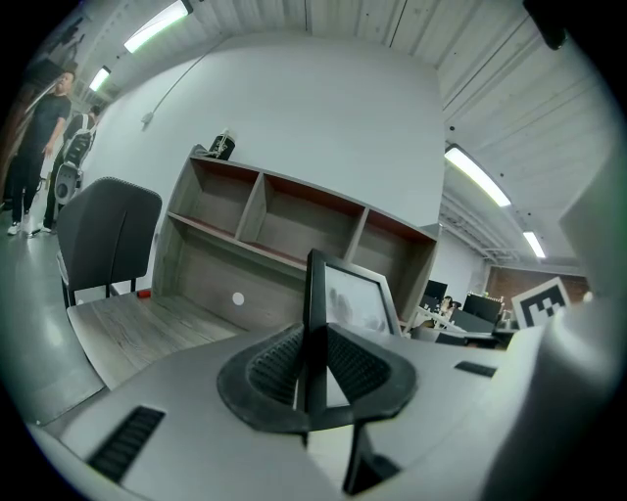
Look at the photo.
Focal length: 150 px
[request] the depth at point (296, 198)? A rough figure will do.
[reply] It's roughly 50cm from the lens.
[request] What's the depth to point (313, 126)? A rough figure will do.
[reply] Somewhere near 50cm.
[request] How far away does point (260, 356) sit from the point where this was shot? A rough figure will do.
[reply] The camera is 6cm from point (260, 356).
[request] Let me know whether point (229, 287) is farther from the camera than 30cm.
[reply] Yes.
